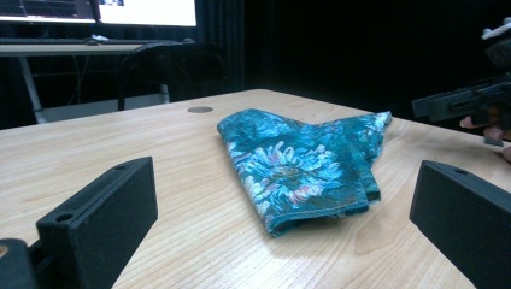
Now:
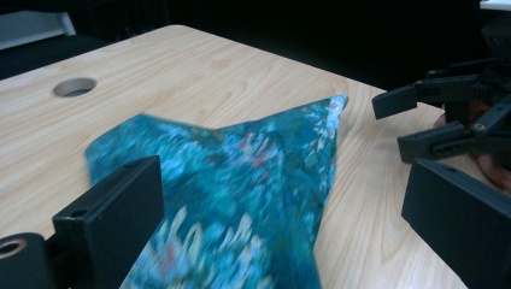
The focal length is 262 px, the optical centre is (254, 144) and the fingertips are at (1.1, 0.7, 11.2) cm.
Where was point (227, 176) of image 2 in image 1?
[308, 131]
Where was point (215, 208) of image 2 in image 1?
[301, 142]
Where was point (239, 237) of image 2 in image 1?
[317, 151]
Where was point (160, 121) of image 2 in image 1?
[264, 111]
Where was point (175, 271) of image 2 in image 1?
[278, 162]
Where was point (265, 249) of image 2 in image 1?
[334, 154]
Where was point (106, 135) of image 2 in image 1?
[232, 115]
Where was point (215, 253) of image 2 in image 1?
[302, 156]
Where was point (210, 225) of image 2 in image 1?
[298, 148]
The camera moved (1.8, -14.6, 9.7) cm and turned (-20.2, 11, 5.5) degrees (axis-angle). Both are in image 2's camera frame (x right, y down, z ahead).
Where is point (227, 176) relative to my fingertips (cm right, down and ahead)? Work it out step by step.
Match in image 1: (308, 131)
Lens distortion: small
Without the rotation = (308, 131) rotated by (20.2, -11, -5.5) degrees = (253, 31)
Disparity in y = 31 − 176 = -145 px
Pixels from centre = 31 − 144 = -113 px
Depth = (focal length × move down − pixels from centre × move ahead) ÷ disparity = (262 × (-14.6) − (-113) × 9.7) ÷ (-145) = (-3825.2 − (-1096.1)) ÷ (-145) = -2729.1 ÷ (-145) = 18.8 cm
Right of the camera = (x − centre x) × depth ÷ focal length = (227 − 254) × 18.8 ÷ 262 = -1.9 cm
Down from the camera = (y − centre y) × depth ÷ focal length = (176 − 144) × 18.8 ÷ 262 = 2.3 cm
From the fingertips = (right, down, depth) − fingertips = (-1.9, 2.3, 18.8) − (1.1, 0.7, 11.2) = (-3.0, 1.6, 7.6) cm
Between the fingers? no
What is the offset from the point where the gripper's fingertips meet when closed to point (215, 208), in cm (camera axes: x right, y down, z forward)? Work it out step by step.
Match in image 1: (301, 142)
Lens distortion: small
Without the rotation = (301, 142) rotated by (20.2, -11, -5.5) degrees = (246, 44)
Disparity in y = 44 − 208 = -164 px
Pixels from centre = 44 − 144 = -100 px
Depth = (focal length × move down − pixels from centre × move ahead) ÷ disparity = (262 × (-14.6) − (-100) × 9.7) ÷ (-164) = (-3825.2 − (-970)) ÷ (-164) = -2855.2 ÷ (-164) = 17.4 cm
Right of the camera = (x − centre x) × depth ÷ focal length = (215 − 254) × 17.4 ÷ 262 = -2.6 cm
Down from the camera = (y − centre y) × depth ÷ focal length = (208 − 144) × 17.4 ÷ 262 = 4.3 cm
From the fingertips = (right, down, depth) − fingertips = (-2.6, 4.3, 17.4) − (1.1, 0.7, 11.2) = (-3.7, 3.6, 6.2) cm
Between the fingers? no
